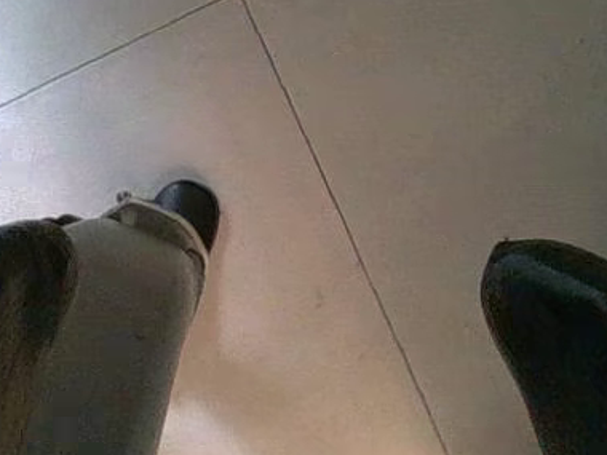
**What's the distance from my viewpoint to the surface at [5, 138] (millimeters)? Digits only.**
586

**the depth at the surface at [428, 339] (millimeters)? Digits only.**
646

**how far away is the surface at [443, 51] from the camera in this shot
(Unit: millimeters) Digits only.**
602

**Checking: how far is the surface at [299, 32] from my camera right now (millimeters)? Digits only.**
589

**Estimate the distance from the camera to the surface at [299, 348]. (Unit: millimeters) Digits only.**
636

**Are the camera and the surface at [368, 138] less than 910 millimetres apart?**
yes

